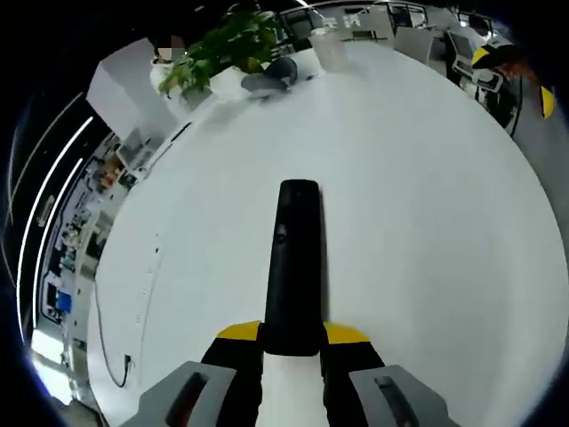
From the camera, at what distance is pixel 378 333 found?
108mm

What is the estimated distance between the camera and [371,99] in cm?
24.6

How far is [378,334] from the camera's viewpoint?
4.24 inches

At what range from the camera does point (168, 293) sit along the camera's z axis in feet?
0.65

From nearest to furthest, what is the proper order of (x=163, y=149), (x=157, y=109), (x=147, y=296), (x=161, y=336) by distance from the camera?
(x=161, y=336), (x=147, y=296), (x=163, y=149), (x=157, y=109)

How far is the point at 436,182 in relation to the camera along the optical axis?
141 millimetres

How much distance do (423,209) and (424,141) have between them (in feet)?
0.34

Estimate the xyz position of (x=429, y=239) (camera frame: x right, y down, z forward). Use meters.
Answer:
(0.110, 0.009, 0.123)

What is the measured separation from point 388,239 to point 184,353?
0.774 ft

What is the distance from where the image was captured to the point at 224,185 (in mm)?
254

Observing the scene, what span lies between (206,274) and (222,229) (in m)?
0.06

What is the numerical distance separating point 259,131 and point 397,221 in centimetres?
27.6

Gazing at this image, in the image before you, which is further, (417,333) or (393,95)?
(393,95)

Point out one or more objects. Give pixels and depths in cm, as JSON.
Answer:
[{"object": "white table", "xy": [428, 222], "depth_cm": 13.0}, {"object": "black remote", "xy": [294, 258], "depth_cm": 12.8}]

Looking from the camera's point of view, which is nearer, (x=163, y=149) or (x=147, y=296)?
(x=147, y=296)

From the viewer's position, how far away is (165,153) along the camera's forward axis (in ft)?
1.74

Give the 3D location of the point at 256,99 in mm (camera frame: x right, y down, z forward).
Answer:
(-104, -359, 424)

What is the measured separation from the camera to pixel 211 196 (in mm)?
254
